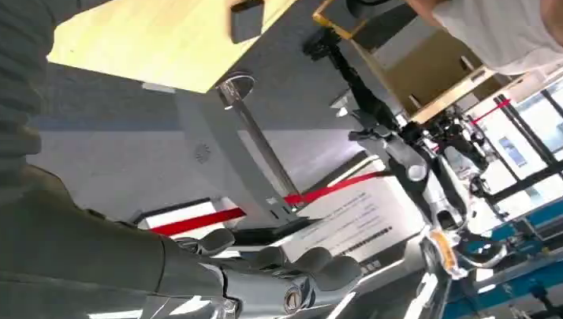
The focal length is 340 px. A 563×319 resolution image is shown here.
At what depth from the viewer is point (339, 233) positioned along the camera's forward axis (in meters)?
8.13

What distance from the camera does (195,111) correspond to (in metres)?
1.57

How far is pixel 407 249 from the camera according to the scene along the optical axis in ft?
23.99

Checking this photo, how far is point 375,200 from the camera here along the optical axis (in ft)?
25.00

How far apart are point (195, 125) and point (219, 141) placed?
152mm

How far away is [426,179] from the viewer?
1.76 metres

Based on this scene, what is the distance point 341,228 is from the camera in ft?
26.53

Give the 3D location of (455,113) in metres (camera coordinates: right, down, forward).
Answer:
(2.025, -0.537, 4.025)

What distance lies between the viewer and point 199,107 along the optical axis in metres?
1.56

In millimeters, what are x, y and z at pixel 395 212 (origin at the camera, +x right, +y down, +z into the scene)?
(2460, 1139, 7411)

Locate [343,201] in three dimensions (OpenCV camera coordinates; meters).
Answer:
(1.445, 0.994, 8.030)

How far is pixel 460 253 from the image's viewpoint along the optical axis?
192.5 centimetres

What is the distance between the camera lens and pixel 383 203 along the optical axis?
7.52 metres
